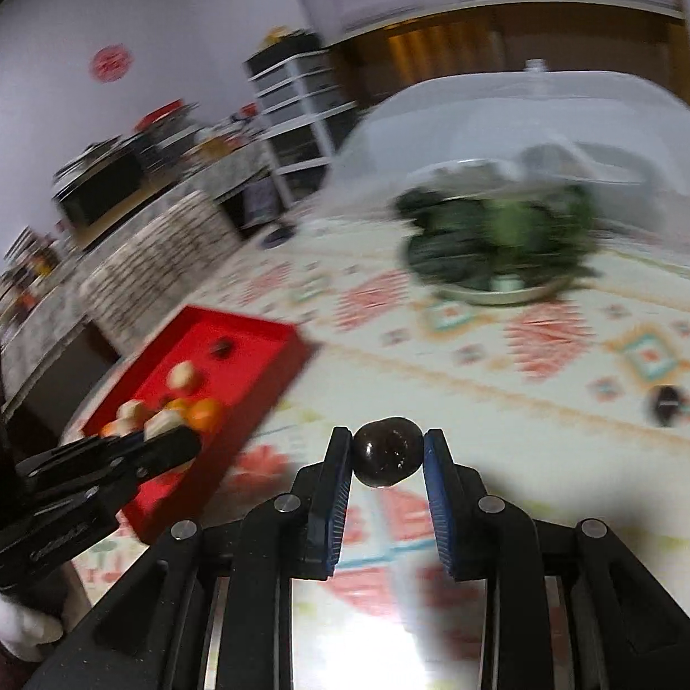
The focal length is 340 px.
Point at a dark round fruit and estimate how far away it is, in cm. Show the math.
Location: (387, 448)
Edges: (380, 420), (396, 483)
Size in the image = sqrt((396 - 380)^2 + (483 - 420)^2) = 65 px
Real size: about 2.3 cm
Depth = focal length * real size / size in the image = 340 * 2.3 / 65 = 12.0 cm
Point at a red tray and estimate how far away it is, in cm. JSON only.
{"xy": [250, 398], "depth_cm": 26.5}
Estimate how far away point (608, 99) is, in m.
0.27
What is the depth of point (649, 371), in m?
0.20
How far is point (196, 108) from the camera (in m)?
1.37
